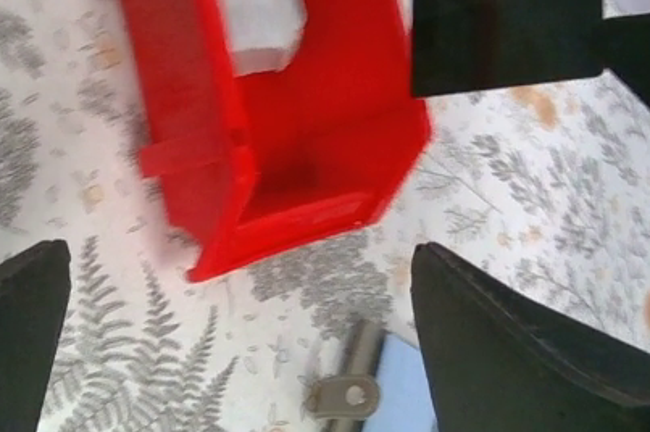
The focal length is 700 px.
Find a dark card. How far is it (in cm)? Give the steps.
Position in the image: (508, 15)
Opposite edges: (414, 24), (602, 3)
Size in pixels = sqrt((602 - 414)^2 + (24 - 3)^2) = 189 px
Physical size ≈ 7.7 cm
Depth = focal length * physical size / size in pixels = 700 * 7.7 / 189 = 28.5 cm
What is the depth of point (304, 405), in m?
0.363
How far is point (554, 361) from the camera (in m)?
0.085
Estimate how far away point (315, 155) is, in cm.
37.9
